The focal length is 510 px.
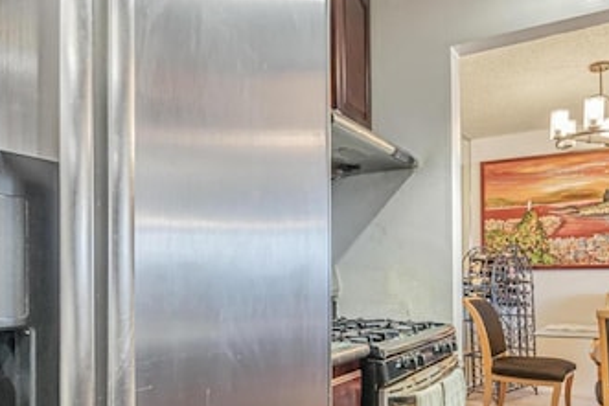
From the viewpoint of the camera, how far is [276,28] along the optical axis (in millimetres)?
1047

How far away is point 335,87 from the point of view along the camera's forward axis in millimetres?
2226

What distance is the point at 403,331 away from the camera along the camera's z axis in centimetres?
198

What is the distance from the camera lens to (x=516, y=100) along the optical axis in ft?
14.4

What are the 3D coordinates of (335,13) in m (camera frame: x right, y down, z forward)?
(0.14, -0.78, 2.29)

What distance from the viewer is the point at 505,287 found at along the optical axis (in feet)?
15.9

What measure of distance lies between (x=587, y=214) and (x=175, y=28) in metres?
4.93

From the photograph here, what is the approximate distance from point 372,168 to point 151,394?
1962 millimetres

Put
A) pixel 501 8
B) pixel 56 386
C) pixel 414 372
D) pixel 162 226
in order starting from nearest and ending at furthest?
pixel 56 386 < pixel 162 226 < pixel 414 372 < pixel 501 8

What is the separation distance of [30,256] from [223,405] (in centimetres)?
36

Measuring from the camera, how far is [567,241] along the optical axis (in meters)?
4.79

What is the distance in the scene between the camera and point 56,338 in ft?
1.90

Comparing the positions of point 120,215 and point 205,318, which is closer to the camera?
point 120,215

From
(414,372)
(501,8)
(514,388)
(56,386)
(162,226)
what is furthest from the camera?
(514,388)

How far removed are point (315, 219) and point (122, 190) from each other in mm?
532

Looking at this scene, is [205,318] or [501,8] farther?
[501,8]

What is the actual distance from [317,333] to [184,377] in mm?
416

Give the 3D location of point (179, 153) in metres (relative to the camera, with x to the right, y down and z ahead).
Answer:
(-0.17, -0.06, 0.75)

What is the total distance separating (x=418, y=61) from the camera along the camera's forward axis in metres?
2.48

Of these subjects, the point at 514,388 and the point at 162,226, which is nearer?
the point at 162,226

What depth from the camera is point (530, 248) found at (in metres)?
4.96

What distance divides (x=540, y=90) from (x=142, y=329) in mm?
4279

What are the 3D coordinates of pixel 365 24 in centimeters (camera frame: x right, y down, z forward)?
(31, -84, 260)
